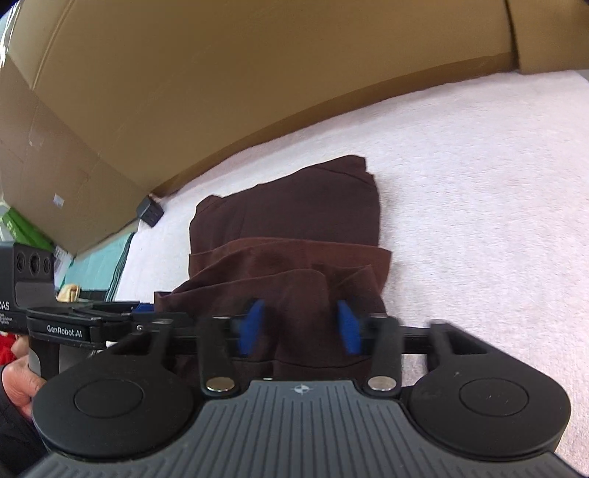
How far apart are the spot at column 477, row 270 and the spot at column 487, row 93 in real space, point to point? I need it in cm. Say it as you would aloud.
Twenty-two centimetres.
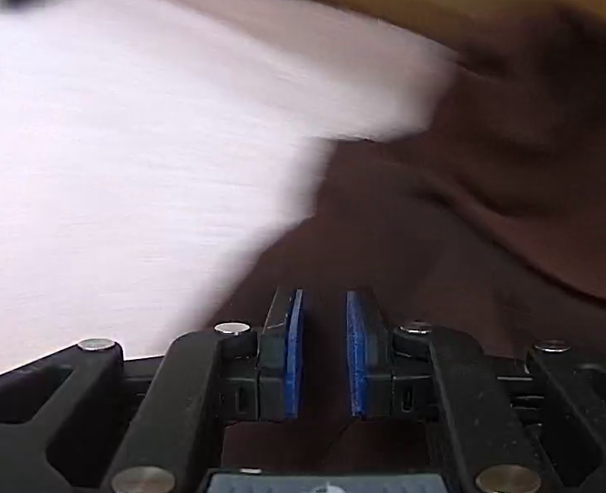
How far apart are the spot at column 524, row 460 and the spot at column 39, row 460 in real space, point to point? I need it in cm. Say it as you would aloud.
Five centimetres.
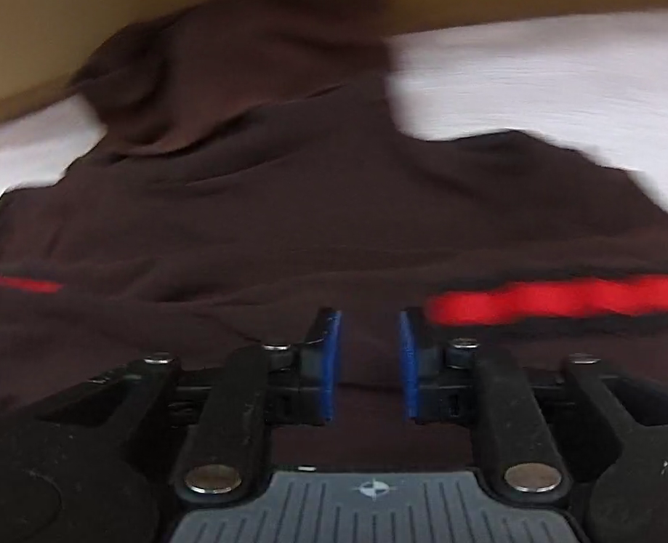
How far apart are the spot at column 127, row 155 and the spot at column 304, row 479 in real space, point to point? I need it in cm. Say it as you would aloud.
Twenty-five centimetres.
